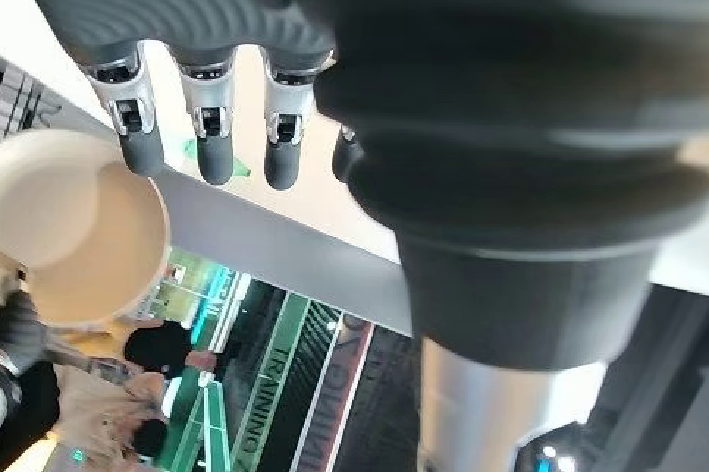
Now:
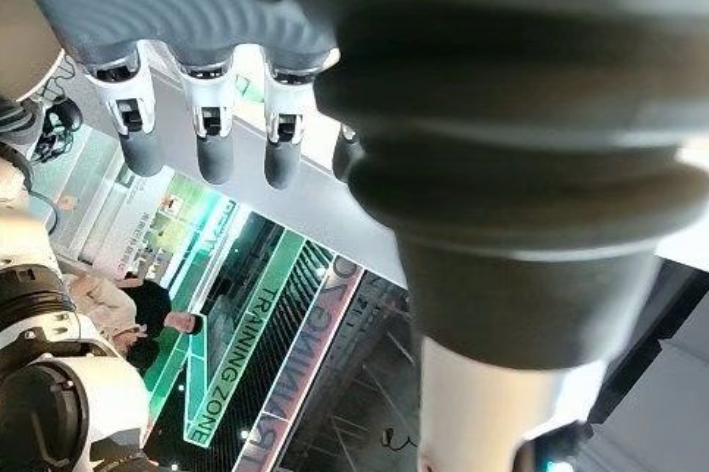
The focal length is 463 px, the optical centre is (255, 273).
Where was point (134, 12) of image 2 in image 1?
on the gripper
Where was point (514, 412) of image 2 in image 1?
on the gripper
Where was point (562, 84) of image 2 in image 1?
on the gripper
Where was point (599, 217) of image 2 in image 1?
on the gripper
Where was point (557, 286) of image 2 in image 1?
on the gripper
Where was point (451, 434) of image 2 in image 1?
on the gripper
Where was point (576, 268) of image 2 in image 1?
on the gripper
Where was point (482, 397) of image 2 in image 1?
on the gripper
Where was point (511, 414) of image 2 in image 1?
on the gripper
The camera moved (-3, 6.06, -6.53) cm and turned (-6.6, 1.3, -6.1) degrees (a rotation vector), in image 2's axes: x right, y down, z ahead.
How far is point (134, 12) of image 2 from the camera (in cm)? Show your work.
In image 1: it moves with the camera, so can't triangulate
Depth: about 8.3 cm
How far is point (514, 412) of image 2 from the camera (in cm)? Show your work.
In image 1: it moves with the camera, so can't triangulate
Depth: about 7.5 cm
